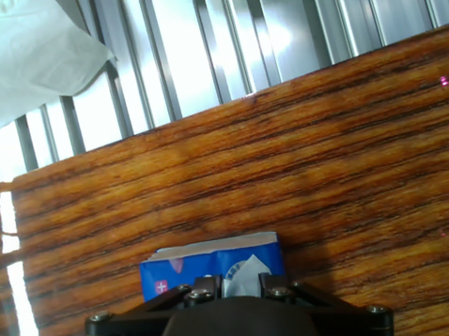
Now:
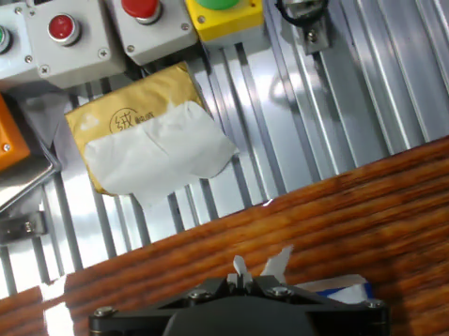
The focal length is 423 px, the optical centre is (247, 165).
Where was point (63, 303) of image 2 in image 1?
out of view
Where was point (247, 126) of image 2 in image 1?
[129, 20]
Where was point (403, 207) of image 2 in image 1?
[343, 140]
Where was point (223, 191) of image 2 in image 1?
[91, 113]
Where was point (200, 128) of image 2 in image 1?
[34, 9]
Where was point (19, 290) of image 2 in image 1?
out of view
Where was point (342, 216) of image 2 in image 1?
[257, 151]
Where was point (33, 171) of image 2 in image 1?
out of view
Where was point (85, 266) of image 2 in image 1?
out of view
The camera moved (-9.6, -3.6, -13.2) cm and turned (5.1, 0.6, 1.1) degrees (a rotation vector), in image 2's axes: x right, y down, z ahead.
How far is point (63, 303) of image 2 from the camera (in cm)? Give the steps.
In image 1: out of view, so can't triangulate
Depth by eye: about 45.9 cm
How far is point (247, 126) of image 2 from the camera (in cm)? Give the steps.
In image 1: (129, 20)
Lens distortion: small
Corrected for the turn = (129, 20) rotated by (-5.1, -0.6, -1.1) degrees = (125, 63)
Disparity in x = 125 - 247 = -122 px
Pixels from centre = 125 - 247 = -122 px
Depth = (focal length * move right - pixels from centre * move ahead) / disparity = (423 * (-9.6) - (-122) * (-13.2)) / (-122) = (-4060.8 - 1610.4) / (-122) = -5671.2 / (-122) = 46.5 cm
